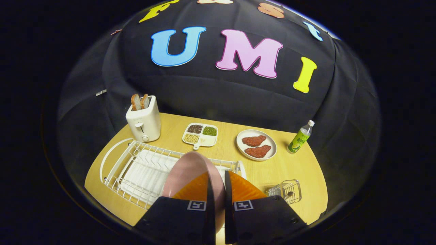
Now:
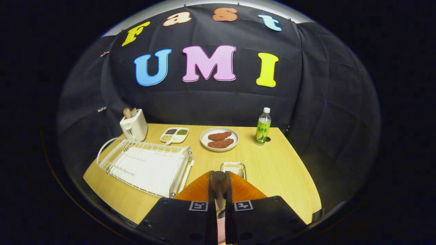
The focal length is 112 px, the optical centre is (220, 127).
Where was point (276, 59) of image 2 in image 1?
[315, 67]
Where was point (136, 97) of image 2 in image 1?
[147, 78]
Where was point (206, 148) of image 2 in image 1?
[245, 156]
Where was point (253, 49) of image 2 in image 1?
[297, 51]
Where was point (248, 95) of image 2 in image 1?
[283, 97]
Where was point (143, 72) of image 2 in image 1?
[162, 50]
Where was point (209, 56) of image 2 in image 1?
[253, 46]
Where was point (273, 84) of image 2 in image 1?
[306, 90]
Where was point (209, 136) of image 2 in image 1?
[243, 140]
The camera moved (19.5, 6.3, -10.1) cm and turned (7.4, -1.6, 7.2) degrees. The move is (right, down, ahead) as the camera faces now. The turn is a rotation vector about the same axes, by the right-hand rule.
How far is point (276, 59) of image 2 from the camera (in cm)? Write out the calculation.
In image 1: (315, 67)
Lens distortion: too large to triangulate
Depth ≈ 57.9 cm
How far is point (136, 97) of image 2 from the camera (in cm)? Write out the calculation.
In image 1: (147, 78)
Lens distortion: too large to triangulate
Depth ≈ 65.2 cm
